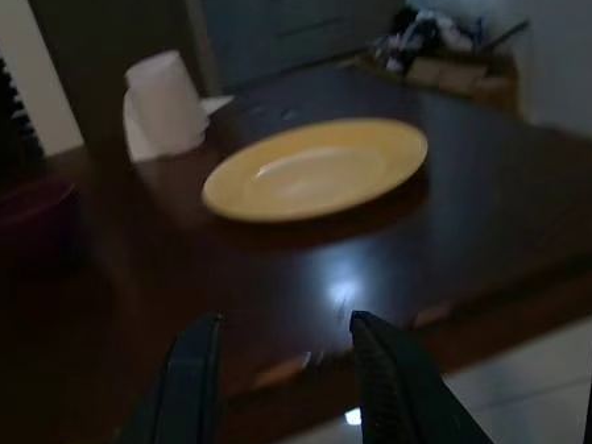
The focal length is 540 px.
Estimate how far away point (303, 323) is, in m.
0.309
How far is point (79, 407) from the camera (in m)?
0.302
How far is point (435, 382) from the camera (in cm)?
8.2
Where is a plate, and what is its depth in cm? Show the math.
Position in the image: (321, 169)
Opposite edges: (204, 198), (426, 143)
Apparent size = sqrt((426 - 204)^2 + (198 - 143)^2) = 229 px
Real size ≈ 19.1 cm
Distance from the camera = focal length * real size / apparent size = 540 * 19.1 / 229 = 45.0 cm
